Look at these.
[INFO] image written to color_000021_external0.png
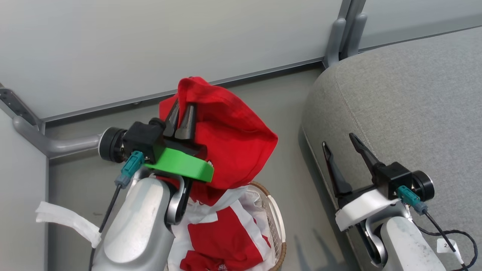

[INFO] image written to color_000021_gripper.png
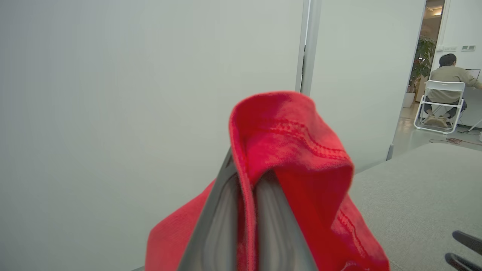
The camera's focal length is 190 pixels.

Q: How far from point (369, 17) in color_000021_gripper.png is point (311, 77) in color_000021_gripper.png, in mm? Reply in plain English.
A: The distance from point (311, 77) in color_000021_gripper.png to point (369, 17) in color_000021_gripper.png is 428 mm.
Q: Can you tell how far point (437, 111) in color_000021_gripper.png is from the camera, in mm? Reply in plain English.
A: The depth of point (437, 111) in color_000021_gripper.png is 2582 mm.
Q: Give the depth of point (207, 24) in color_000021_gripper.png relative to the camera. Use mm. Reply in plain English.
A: The depth of point (207, 24) in color_000021_gripper.png is 464 mm.
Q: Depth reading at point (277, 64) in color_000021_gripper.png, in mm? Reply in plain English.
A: The distance from the camera to point (277, 64) in color_000021_gripper.png comes out to 623 mm.
